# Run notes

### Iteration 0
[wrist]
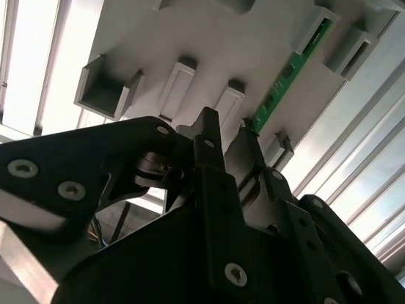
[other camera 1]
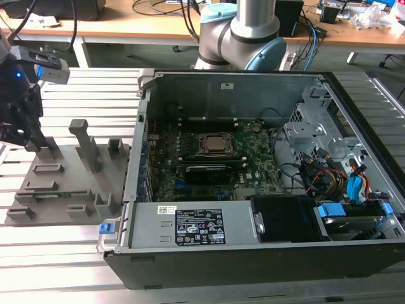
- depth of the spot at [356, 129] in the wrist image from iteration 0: 0.278m

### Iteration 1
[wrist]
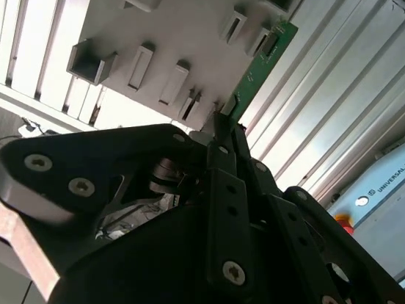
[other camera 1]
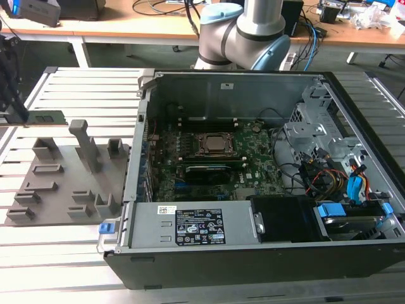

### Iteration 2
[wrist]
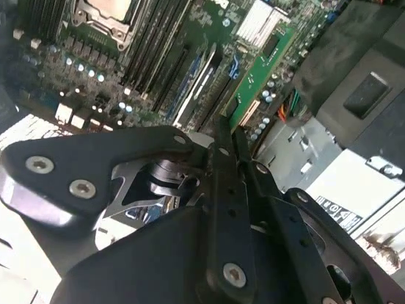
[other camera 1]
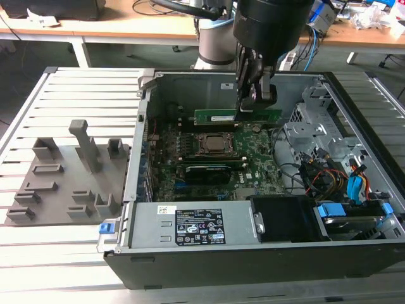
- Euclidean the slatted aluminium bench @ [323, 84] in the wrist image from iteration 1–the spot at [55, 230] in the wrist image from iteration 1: 0.364m
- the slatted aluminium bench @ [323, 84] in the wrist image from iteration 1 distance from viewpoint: 0.364m
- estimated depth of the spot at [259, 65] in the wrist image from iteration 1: 0.157m
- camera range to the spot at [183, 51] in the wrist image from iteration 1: 0.349m
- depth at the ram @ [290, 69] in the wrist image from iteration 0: 0.231m
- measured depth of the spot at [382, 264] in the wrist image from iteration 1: 0.490m
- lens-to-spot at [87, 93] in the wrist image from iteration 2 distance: 0.371m
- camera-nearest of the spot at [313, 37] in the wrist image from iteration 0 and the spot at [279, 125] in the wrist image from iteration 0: The spot at [313, 37] in the wrist image from iteration 0
